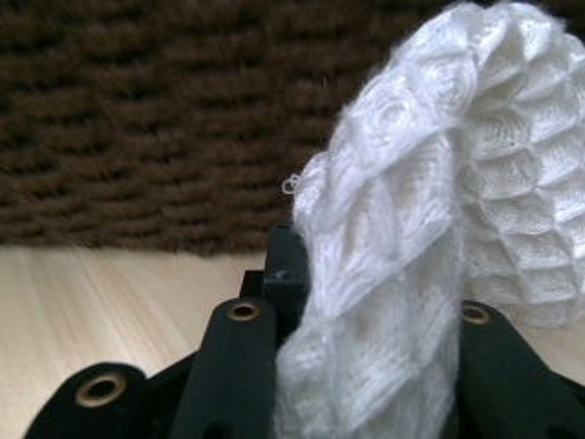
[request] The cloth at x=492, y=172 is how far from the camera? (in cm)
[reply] 8.6 centimetres
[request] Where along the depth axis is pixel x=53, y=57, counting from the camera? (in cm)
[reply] 10.4 centimetres
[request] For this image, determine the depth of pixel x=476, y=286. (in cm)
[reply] 10.0 centimetres
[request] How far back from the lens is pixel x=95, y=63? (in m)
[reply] 0.105 metres
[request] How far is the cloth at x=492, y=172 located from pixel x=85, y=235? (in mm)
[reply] 154 millimetres
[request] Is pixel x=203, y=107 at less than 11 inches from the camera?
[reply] yes
